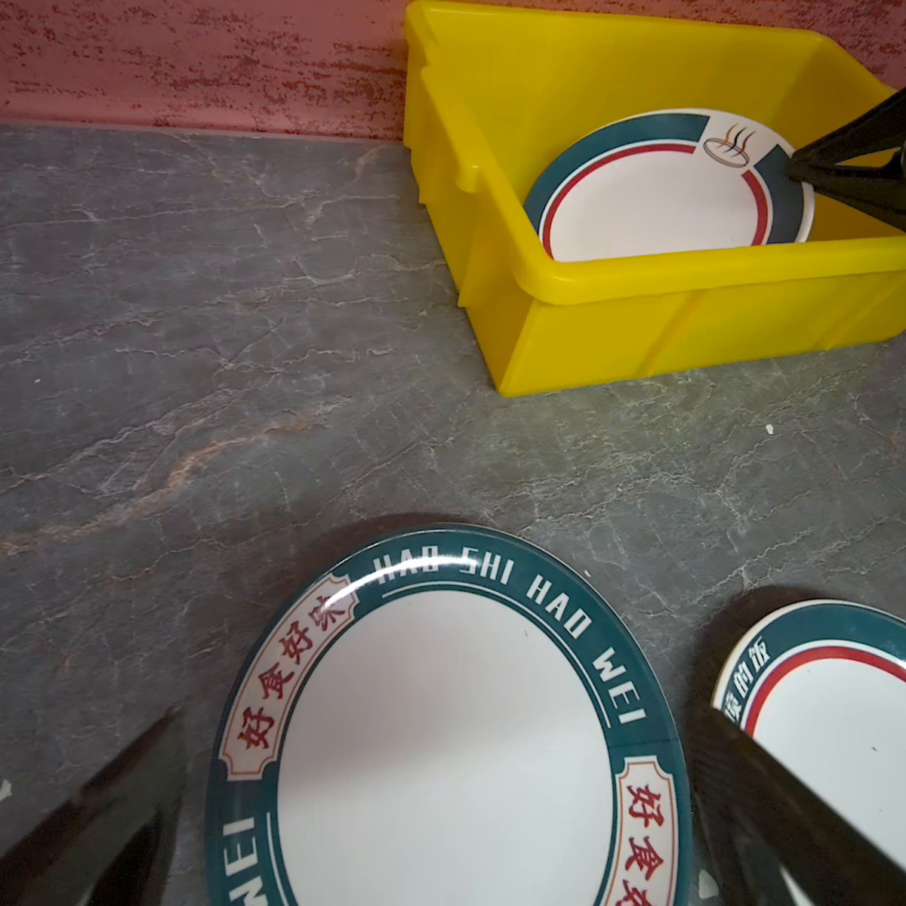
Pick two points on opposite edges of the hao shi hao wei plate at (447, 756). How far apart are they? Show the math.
Real span ≈ 18.0 cm
Edge pixels: (223, 715), (671, 715)
Apparent span = 671 - 223 = 448 px
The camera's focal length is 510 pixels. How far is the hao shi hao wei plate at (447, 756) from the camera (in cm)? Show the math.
Distance = focal length · real span / apparent span = 510 · 18.0 / 448 = 20.5 cm
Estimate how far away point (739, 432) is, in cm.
32.5
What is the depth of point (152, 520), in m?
0.238
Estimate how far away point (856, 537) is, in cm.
29.9
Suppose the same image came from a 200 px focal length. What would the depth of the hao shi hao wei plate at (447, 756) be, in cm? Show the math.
Distance = focal length · real span / apparent span = 200 · 18.0 / 448 = 8.0 cm
